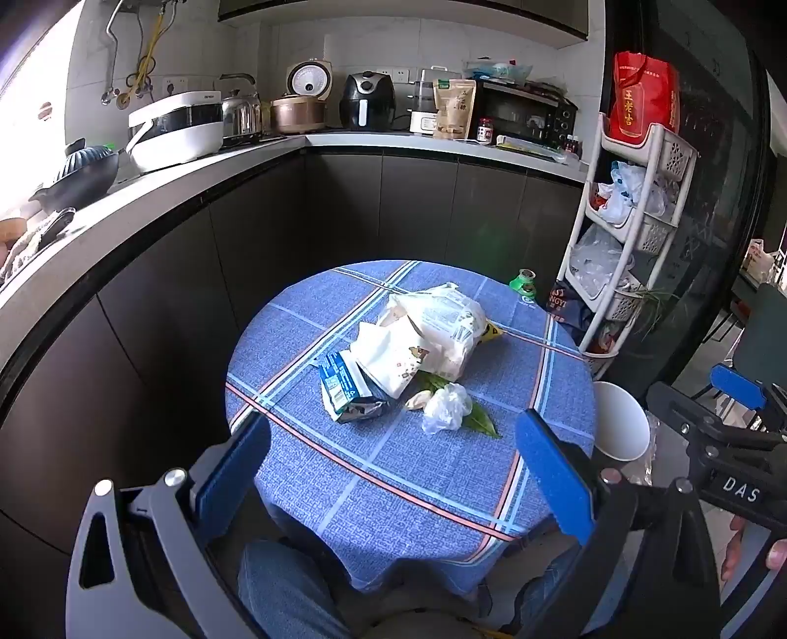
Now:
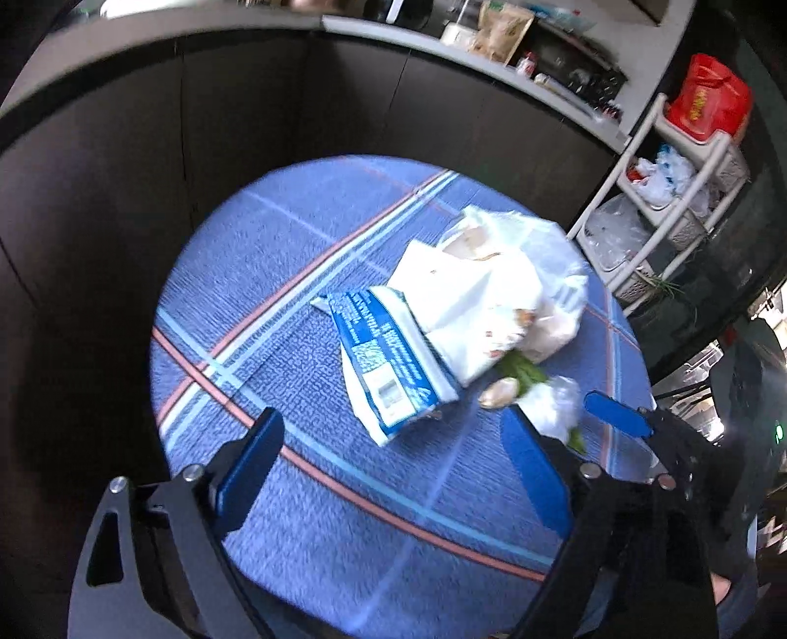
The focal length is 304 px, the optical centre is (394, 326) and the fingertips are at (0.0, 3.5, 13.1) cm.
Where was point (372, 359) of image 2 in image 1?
[333, 383]
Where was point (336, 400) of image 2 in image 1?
[322, 409]
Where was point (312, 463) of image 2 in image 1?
[307, 437]
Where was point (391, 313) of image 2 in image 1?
[345, 361]
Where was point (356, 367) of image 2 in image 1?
[327, 388]
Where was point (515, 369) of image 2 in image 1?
[430, 385]
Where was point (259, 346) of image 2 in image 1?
[284, 386]
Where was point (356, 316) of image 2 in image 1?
[328, 365]
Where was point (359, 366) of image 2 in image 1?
[328, 387]
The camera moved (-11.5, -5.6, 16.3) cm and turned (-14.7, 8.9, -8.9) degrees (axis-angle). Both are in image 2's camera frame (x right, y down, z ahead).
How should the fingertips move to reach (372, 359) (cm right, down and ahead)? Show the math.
Same point in image 1: (333, 383)
Lens distortion: small
With the camera's turn undone = (333, 383) rotated by (14.7, -8.9, 8.9) degrees = (280, 291)
Parallax in x = 280 - 372 = -92 px
Pixels from centre = 280 - 394 = -114 px
Depth = (focal length × move right - pixels from centre × move ahead) / parallax = (304 × (-11.5) - (-114) × 16.3) / (-92) = (-3496 - (-1858.2)) / (-92) = -1637.8 / (-92) = 17.8 cm
Right of the camera = (x - centre x) × depth / focal length = (372 - 394) × 17.8 / 304 = -1.3 cm
Down from the camera = (y - centre y) × depth / focal length = (359 - 326) × 17.8 / 304 = 1.9 cm
Offset = (right, down, depth) - fingertips = (-1.3, 1.9, 17.8) - (0.0, 3.5, 13.1) = (-1.3, -1.6, 4.7) cm
Between the fingers? no
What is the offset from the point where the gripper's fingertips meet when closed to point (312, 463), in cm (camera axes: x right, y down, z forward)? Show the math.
Same point in image 1: (307, 437)
Lens distortion: significant, but it mostly cancels in the depth
With the camera's turn undone = (307, 437) rotated by (14.7, -8.9, 8.9) degrees = (249, 340)
Parallax in y = 340 - 463 = -123 px
Pixels from centre = 340 - 326 = 14 px
Depth = (focal length × move down - pixels from centre × move ahead) / parallax = (304 × (-5.6) - 14 × 16.3) / (-123) = (-1702.4 - 228.2) / (-123) = -1930.6 / (-123) = 15.7 cm
Right of the camera ≈ -4.7 cm
Down from the camera ≈ 7.8 cm
Offset = (right, down, depth) - fingertips = (-4.7, 7.8, 15.7) - (0.0, 3.5, 13.1) = (-4.7, 4.3, 2.6) cm
Between the fingers? no
